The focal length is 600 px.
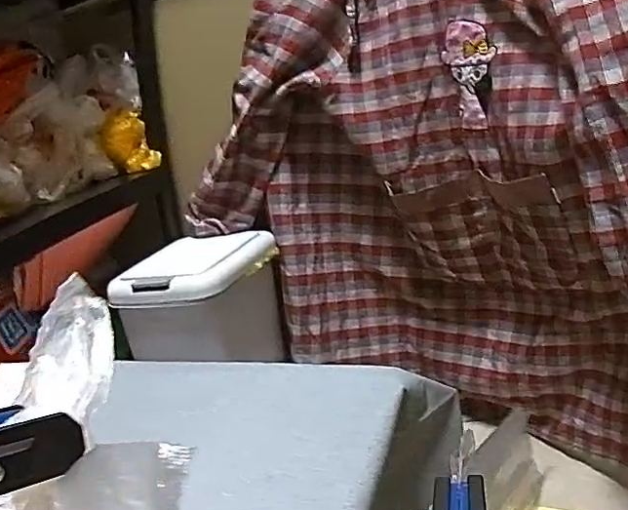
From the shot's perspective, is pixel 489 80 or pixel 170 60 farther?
pixel 170 60

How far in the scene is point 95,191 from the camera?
0.889m

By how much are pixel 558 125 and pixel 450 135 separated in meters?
0.228

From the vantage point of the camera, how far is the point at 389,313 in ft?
3.205

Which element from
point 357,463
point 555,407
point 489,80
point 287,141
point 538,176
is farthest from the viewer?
point 287,141

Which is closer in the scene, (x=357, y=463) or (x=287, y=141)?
(x=357, y=463)

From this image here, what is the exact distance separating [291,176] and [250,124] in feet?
0.350

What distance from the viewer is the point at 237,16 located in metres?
0.911

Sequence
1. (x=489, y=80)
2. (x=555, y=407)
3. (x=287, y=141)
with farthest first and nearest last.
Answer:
(x=287, y=141) → (x=555, y=407) → (x=489, y=80)

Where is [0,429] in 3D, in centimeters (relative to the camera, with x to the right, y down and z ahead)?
(-9.4, 4.5, 15.3)

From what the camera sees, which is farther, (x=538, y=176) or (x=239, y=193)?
(x=239, y=193)

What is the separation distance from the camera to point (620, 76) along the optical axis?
496 millimetres

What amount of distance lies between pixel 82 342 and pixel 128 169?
810mm

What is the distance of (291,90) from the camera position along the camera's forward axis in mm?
870

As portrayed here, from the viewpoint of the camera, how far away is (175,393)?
0.561 meters

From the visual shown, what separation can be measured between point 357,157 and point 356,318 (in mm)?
261

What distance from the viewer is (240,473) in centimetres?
42.3

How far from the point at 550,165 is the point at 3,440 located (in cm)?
63.0

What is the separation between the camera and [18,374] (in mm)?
636

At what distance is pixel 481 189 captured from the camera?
0.795 m

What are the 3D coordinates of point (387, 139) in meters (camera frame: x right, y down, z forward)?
(0.101, -0.167, 0.856)

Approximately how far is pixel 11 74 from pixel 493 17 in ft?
2.129

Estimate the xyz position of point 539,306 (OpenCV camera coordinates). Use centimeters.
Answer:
(31.9, 7.0, 80.8)
